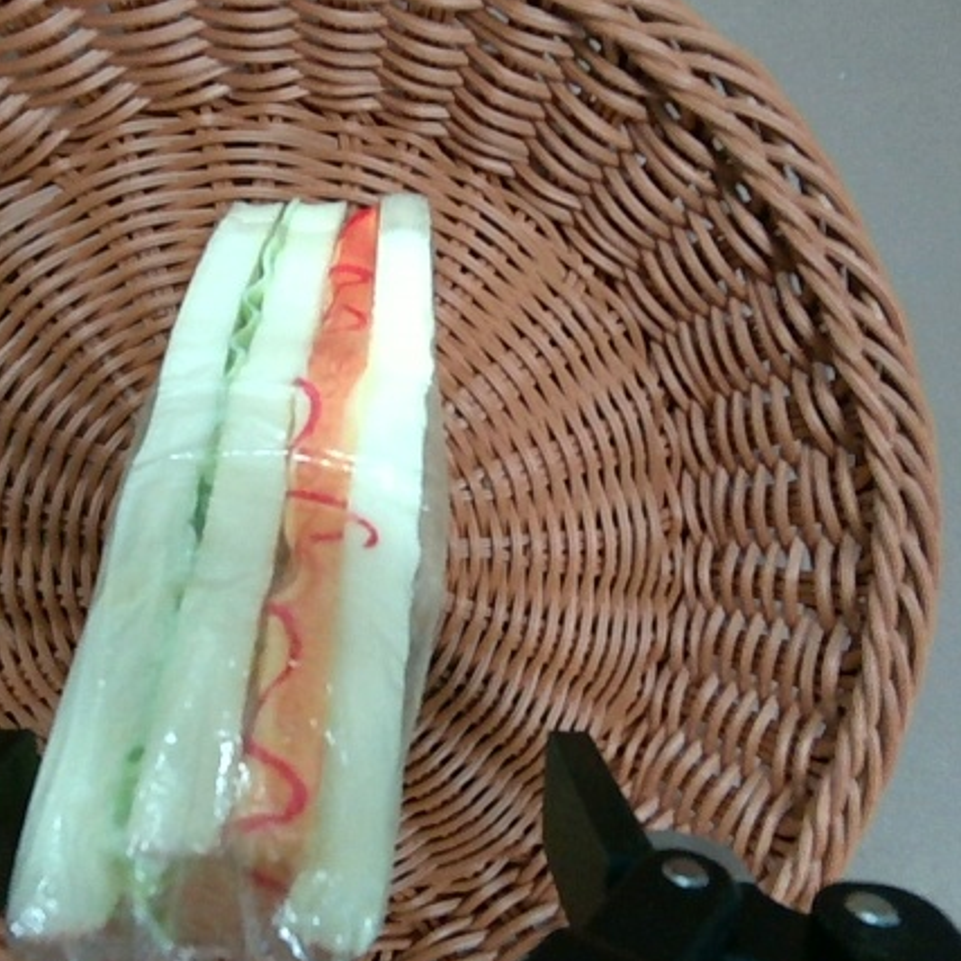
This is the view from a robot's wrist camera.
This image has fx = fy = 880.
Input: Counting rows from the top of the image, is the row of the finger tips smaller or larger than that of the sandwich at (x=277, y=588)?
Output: Larger.
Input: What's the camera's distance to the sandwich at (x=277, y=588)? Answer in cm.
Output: 13.3 cm.
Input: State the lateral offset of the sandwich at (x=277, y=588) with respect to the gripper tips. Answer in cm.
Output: 0.1 cm left.
